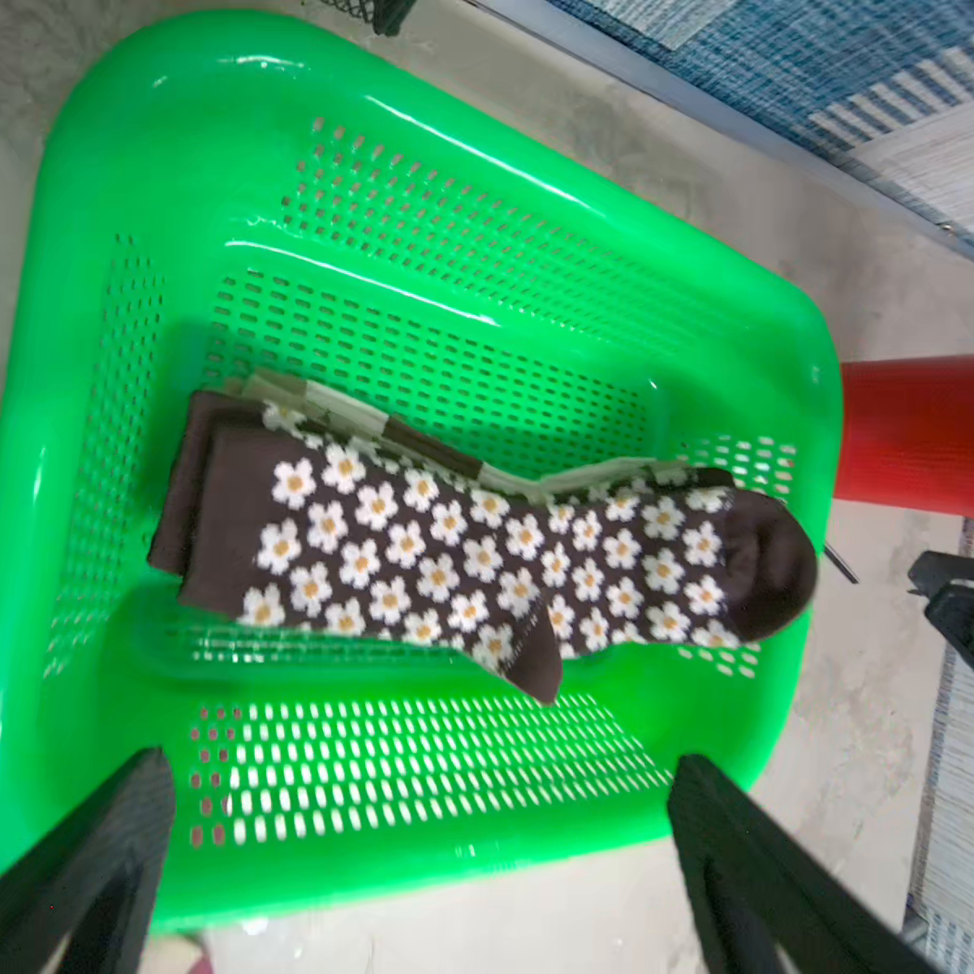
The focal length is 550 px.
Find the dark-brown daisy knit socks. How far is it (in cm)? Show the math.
Position in the image: (443, 558)
Edge pixels: (169, 490), (793, 620)
Size in pixels = √((793 - 169)² + (620 - 490)²) = 637 px
Real size ≈ 30.1 cm
Depth = focal length · real size / size in pixels = 550 · 30.1 / 637 = 26.0 cm
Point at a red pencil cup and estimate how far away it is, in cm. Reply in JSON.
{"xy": [950, 439], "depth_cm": 35.1}
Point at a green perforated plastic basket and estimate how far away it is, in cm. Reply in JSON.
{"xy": [13, 523], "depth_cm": 13.6}
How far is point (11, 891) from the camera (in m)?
0.065
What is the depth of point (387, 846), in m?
0.195
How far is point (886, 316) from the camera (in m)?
0.490
